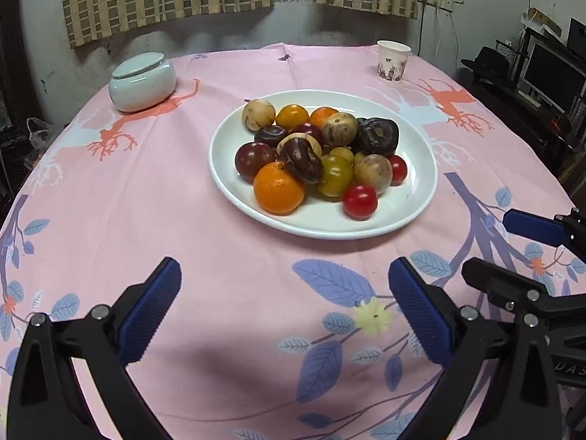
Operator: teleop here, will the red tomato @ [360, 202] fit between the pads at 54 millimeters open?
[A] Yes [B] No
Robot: A
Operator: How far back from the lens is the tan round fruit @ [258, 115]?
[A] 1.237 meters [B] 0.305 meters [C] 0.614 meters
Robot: B
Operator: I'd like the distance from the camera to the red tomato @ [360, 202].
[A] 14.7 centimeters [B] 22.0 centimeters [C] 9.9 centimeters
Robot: B
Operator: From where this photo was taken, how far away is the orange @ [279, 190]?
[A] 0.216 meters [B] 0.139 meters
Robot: A
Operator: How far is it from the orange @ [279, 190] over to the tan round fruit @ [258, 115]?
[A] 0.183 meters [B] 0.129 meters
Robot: B
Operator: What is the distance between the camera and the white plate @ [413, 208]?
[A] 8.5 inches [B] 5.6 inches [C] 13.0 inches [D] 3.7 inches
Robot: A
